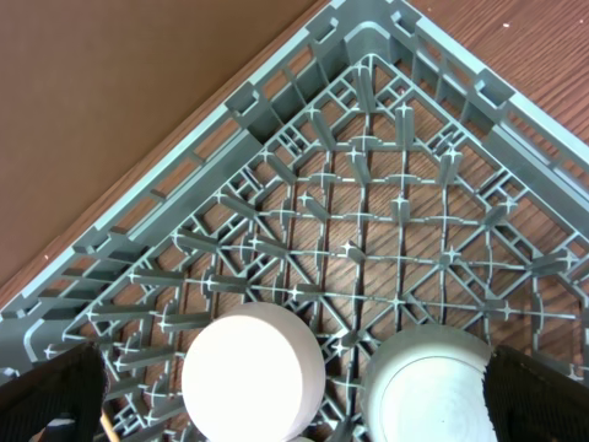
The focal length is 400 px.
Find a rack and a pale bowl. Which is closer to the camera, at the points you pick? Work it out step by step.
Rack: at (151, 221), depth ~ 39.6 cm
Pale bowl: at (255, 376), depth ~ 30.1 cm
Comparison: 30.1 < 39.6
Answer: pale bowl
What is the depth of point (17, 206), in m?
0.425
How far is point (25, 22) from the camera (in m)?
0.297
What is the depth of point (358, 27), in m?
0.371
